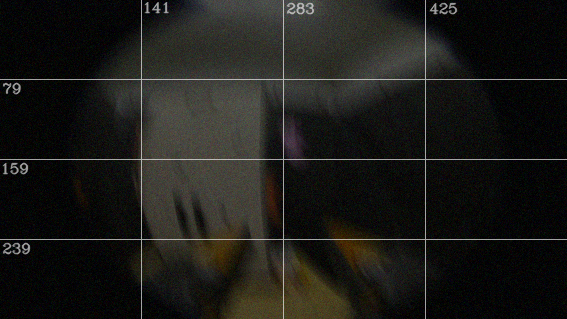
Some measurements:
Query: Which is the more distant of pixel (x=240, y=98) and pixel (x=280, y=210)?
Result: pixel (x=280, y=210)
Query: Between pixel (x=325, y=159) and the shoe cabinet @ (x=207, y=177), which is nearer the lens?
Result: shoe cabinet @ (x=207, y=177)
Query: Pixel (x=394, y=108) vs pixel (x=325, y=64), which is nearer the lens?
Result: pixel (x=394, y=108)
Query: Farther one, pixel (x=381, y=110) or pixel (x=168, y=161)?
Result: pixel (x=381, y=110)
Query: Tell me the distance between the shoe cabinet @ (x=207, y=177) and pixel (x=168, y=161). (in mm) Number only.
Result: 182
